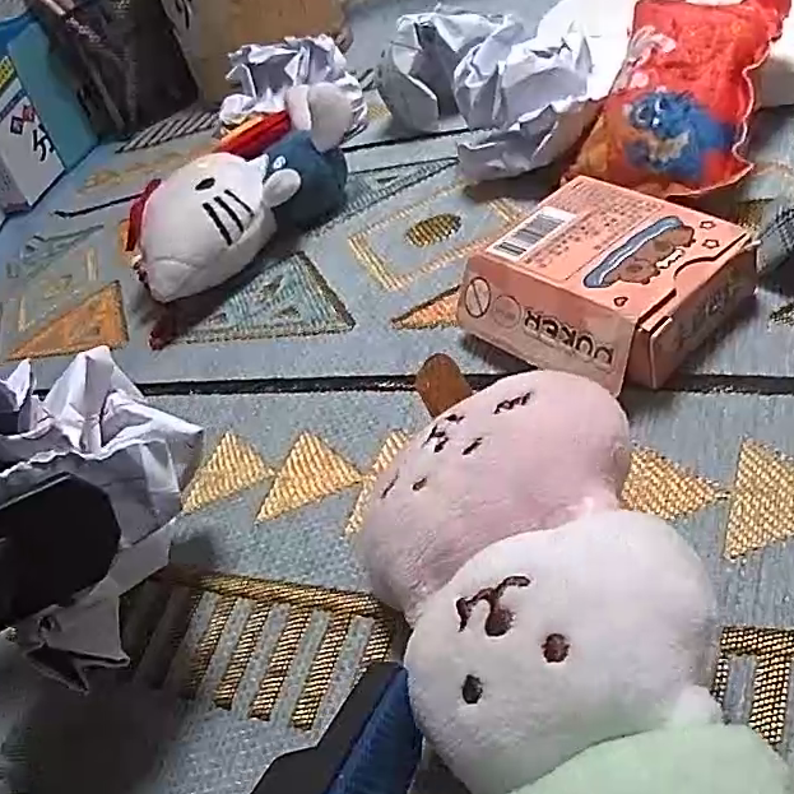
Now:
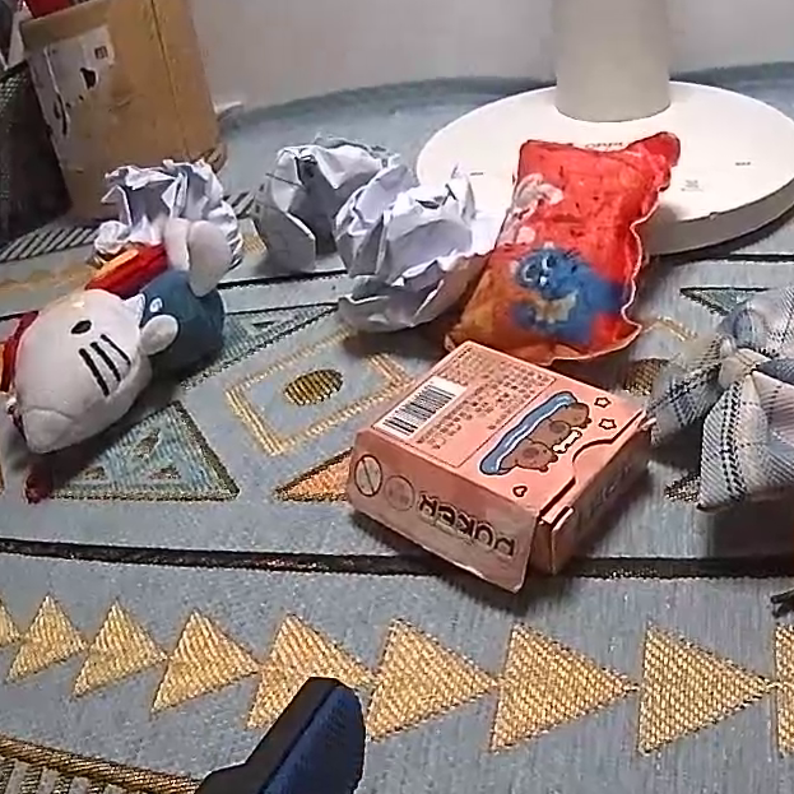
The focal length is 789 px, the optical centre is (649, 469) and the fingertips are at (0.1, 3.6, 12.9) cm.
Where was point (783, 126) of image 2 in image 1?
out of view
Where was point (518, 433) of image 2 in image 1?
[623, 252]
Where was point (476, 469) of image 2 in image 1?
[579, 283]
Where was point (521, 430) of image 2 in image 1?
[626, 249]
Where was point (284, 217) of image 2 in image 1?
[405, 78]
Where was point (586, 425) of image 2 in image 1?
[690, 244]
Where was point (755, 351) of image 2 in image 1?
out of view
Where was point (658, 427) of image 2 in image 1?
[763, 251]
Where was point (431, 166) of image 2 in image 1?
[548, 25]
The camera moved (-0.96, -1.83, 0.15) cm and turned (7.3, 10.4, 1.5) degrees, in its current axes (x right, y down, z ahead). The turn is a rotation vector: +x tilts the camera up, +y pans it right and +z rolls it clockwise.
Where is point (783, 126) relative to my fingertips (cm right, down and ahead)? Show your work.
Match in image 1: out of view, so can't triangulate
Estimated depth ≈ 30.4 cm
Right of the camera ≈ 5.6 cm
Down from the camera ≈ -14.3 cm
From the fingertips = (right, down, depth) - fingertips = (5.6, -14.3, 30.4) - (0.1, 3.6, 12.9) = (5.5, -17.9, 17.5) cm
Between the fingers? no
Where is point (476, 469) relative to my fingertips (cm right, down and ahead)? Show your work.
Match in image 1: (579, 283)
Lens distortion: small
Without the rotation = (579, 283) rotated by (-7.3, -10.4, -1.5) degrees = (430, 386)
Disparity in y = 386 - 469 = -83 px
Pixels from centre = 386 - 469 = -83 px
Depth = (focal length * move down - pixels from centre * move ahead) / disparity = (789 * (-1.83) - (-83) * 0.15) / (-83) = (-1443.87 - (-12.45)) / (-83) = -1431.42 / (-83) = 17.2 cm
Right of the camera = (x - centre x) * depth / focal length = (476 - 649) * 17.2 / 789 = -3.8 cm
Down from the camera = (y - centre y) * depth / focal length = (469 - 469) * 17.2 / 789 = 0.0 cm
From the fingertips = (right, down, depth) - fingertips = (-3.8, 0.0, 17.2) - (0.1, 3.6, 12.9) = (-3.9, -3.6, 4.3) cm
Between the fingers? no
